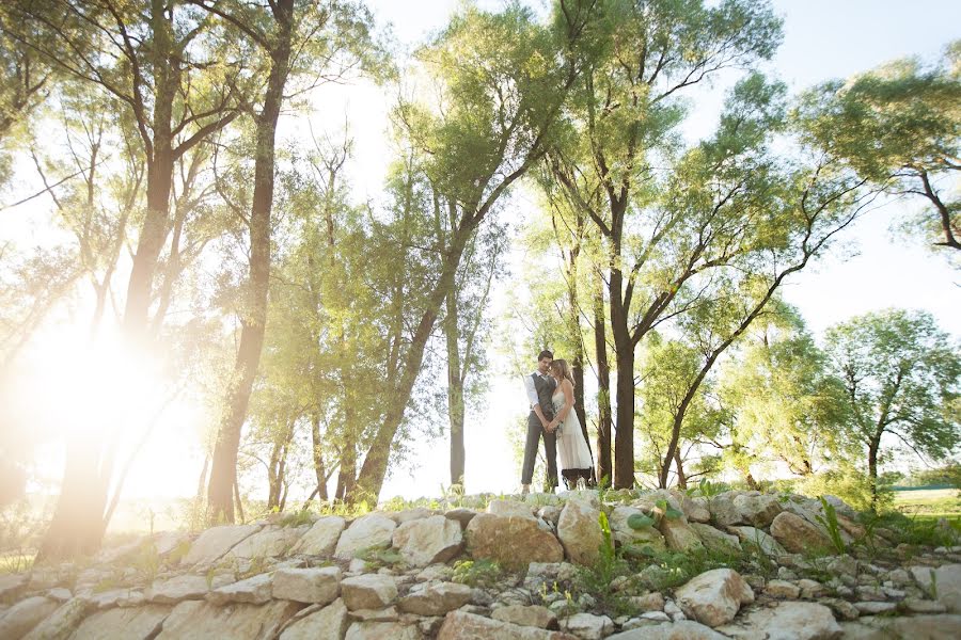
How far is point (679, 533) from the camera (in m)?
4.441
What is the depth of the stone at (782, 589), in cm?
356.4
